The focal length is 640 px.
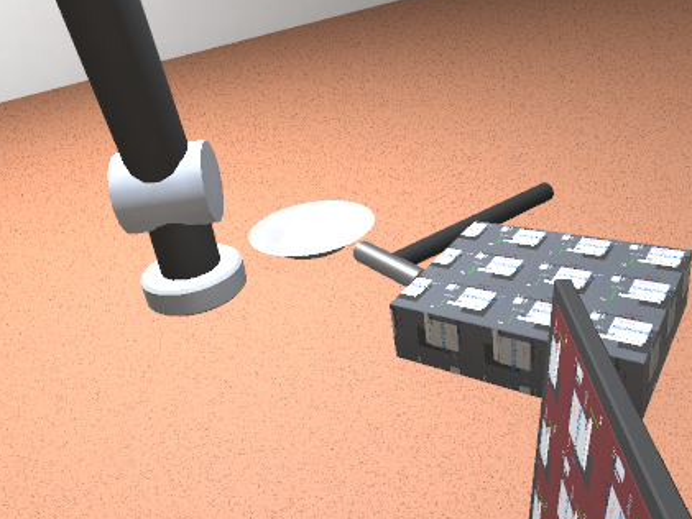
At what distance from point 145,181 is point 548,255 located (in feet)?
1.36

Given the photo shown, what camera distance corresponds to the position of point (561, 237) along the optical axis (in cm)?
63.8

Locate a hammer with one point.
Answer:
(436, 243)

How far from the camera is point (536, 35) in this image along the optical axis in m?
1.89

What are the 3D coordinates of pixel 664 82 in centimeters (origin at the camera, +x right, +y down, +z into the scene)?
(63.0, -35.0, 126.7)

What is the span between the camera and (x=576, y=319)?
282 mm

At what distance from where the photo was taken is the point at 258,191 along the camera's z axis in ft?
3.45

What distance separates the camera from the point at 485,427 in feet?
1.66

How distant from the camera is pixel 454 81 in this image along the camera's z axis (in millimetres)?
1532

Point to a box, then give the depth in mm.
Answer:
(508, 304), 546 mm

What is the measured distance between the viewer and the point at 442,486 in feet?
1.51

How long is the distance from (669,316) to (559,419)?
26.9cm

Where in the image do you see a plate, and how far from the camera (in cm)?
(311,229), 87.7 cm

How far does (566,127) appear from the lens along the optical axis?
3.658 feet

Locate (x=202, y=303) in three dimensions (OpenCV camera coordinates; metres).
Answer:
(-0.161, 0.049, 0.715)
